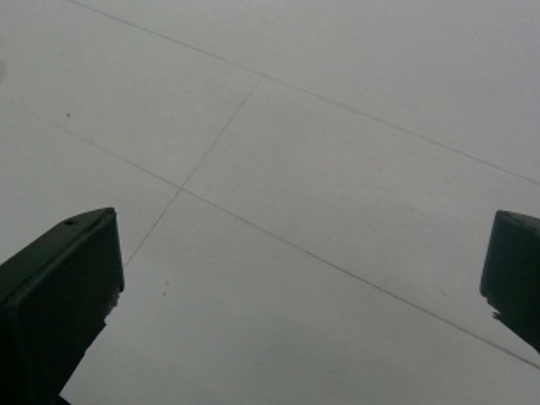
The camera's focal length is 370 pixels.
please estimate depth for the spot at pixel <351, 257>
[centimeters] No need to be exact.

Looks like 18 cm.

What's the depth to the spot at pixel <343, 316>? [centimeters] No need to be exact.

Depth: 17 cm.

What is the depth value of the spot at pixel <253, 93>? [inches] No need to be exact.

It's 9 in away.

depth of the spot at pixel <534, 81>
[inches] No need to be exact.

9 in.

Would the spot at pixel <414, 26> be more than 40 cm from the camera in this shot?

No.

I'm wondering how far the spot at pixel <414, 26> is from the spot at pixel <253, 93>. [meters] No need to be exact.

Straight line: 0.12 m.

